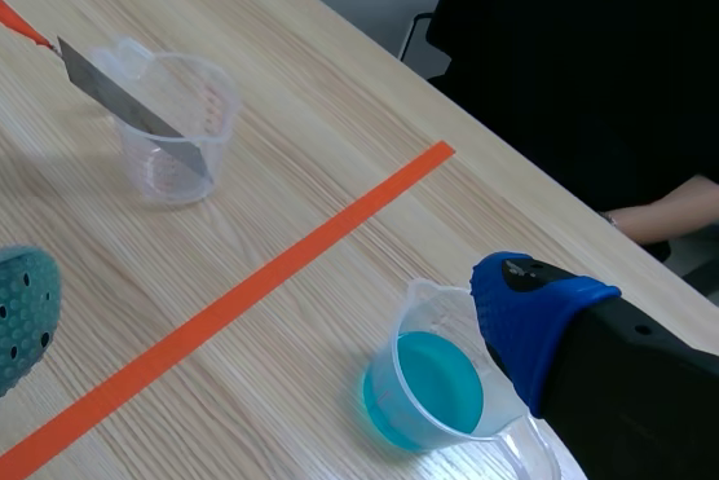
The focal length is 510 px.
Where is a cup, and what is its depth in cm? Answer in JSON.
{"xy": [189, 91], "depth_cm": 40.3}
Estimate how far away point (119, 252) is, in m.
0.38
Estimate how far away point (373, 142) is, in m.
0.50
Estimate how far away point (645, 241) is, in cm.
68.7
